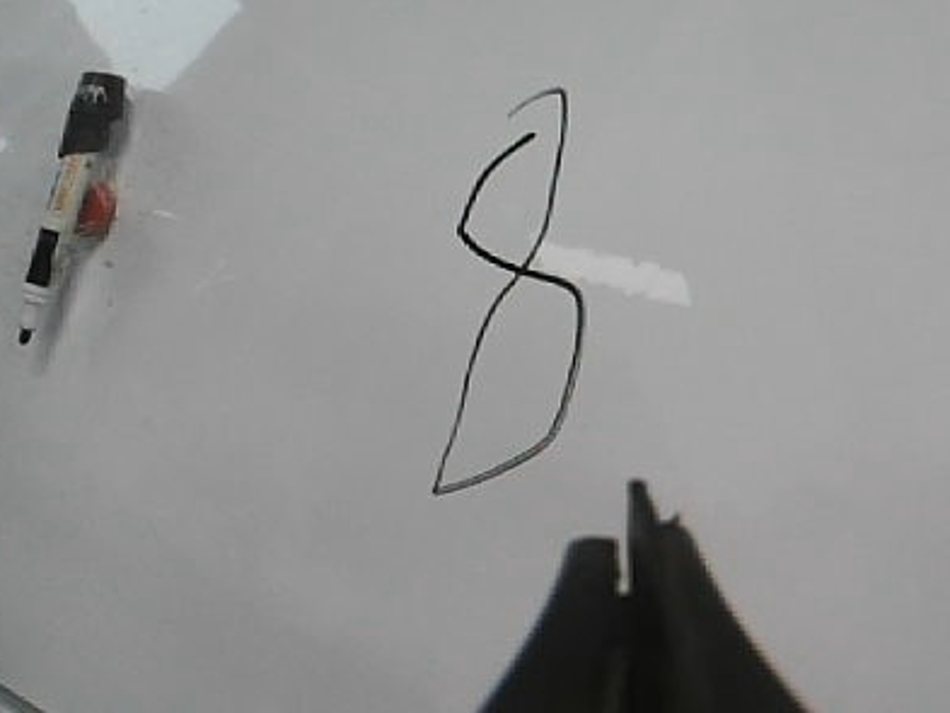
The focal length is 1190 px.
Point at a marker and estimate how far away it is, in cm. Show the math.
Pixel: (97, 107)
Endpoints: (20, 341), (109, 75)
Span in pixels = sqrt((109 - 20)^2 + (341 - 75)^2) = 280 px
Real span ≈ 14.1 cm
Distance = focal length * real span / span in pixels = 1190 * 14.1 / 280 = 59.9 cm
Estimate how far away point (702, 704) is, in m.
0.08
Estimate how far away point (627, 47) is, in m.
0.47
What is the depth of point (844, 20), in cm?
43.1
